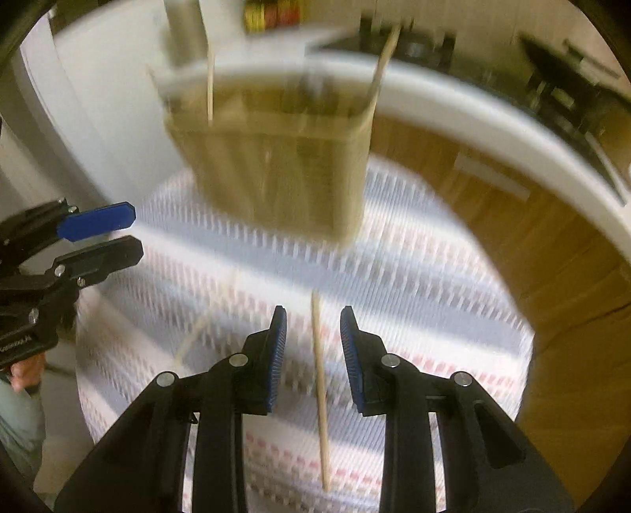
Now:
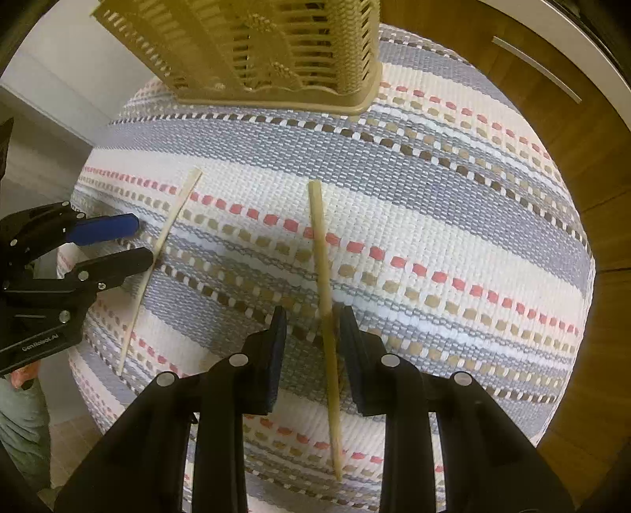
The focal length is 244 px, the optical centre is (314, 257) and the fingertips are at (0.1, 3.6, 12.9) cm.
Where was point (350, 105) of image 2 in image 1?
[341, 236]
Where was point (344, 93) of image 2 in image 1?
[337, 228]
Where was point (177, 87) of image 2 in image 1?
[218, 205]
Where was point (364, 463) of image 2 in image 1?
[345, 478]
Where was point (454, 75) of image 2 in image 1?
[415, 206]
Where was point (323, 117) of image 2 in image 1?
[322, 244]
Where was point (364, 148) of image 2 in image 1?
[348, 268]
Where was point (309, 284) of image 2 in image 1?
[309, 362]
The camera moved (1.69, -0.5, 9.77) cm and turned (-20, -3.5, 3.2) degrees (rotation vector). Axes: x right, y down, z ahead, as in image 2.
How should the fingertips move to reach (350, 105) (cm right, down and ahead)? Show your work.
In image 1: (341, 236)
Lens distortion: too large to triangulate
Depth by eye ≈ 15.5 cm
Right of the camera ≈ 2.7 cm
Down from the camera ≈ -11.4 cm
Offset = (right, down, depth) − fingertips = (2.7, -11.4, 15.5) − (0.1, 3.6, 12.9) = (2.6, -15.0, 2.6) cm
Is that point where the fingertips would close? no
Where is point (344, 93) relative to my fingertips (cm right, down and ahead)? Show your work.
In image 1: (337, 228)
Lens distortion: too large to triangulate
Depth by eye ≈ 14.1 cm
Right of the camera ≈ 2.1 cm
Down from the camera ≈ -11.4 cm
Offset = (right, down, depth) − fingertips = (2.1, -11.4, 14.1) − (0.1, 3.6, 12.9) = (2.0, -15.0, 1.2) cm
Is that point where the fingertips would close? no
